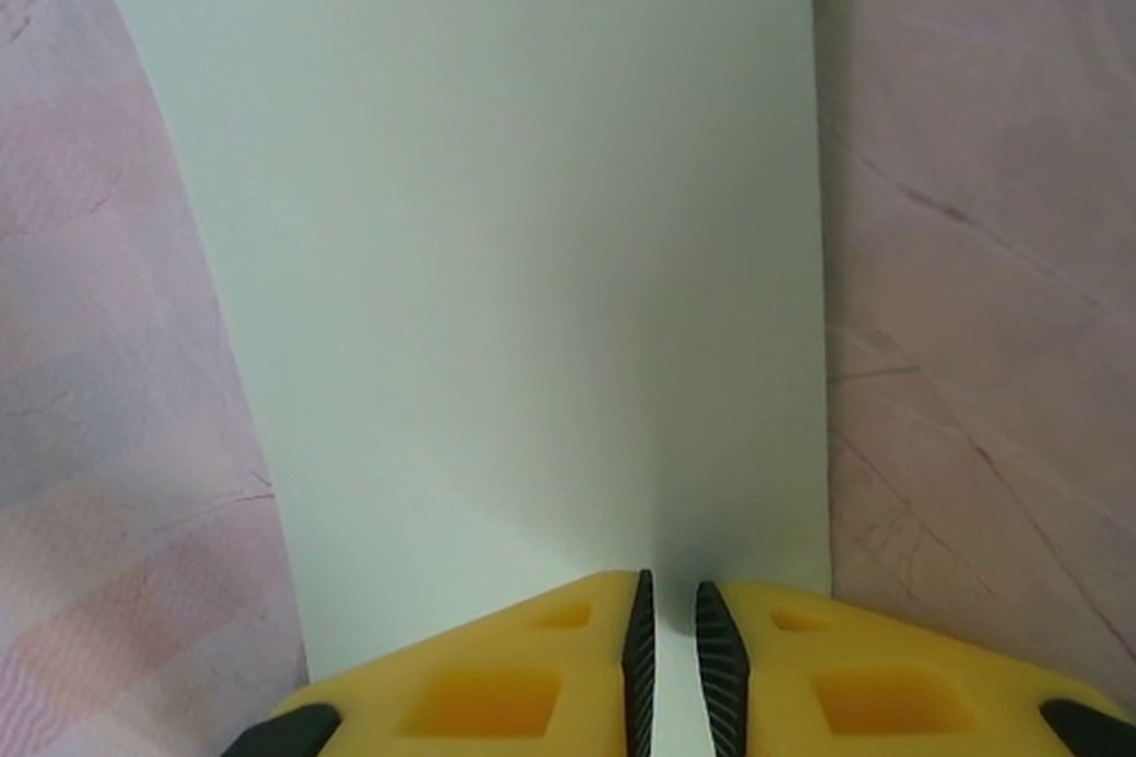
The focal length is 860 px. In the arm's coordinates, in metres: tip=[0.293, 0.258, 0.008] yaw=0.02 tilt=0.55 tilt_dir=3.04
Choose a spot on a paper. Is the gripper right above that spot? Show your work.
Paper: at (497, 135)
Going straight down, the gripper lands at: (690, 607)
Gap right in the picture ≈ -0.020 m
Gap up in the picture ≈ 0.050 m
Picture right, in the arm's axes = (cos(yaw), sin(yaw)) = (cos(0.02), sin(0.02)) = (1.000, 0.020)
Picture up, in the arm's axes = (-sin(yaw), cos(yaw)) = (-0.020, 1.000)
Move = gap right × picture right + gap up × picture up = -0.020 × (1.000, 0.020) + 0.050 × (-0.020, 1.000) = (-0.021, 0.050) m
Target = tip + move = (0.293, 0.258) + (-0.021, 0.050) = (0.272, 0.308) m
Distance to move = √((-0.021)² + 0.050²) = 0.054 m
Lined up (within 0.02 m)? 0.054 ≥ 0.02, so no
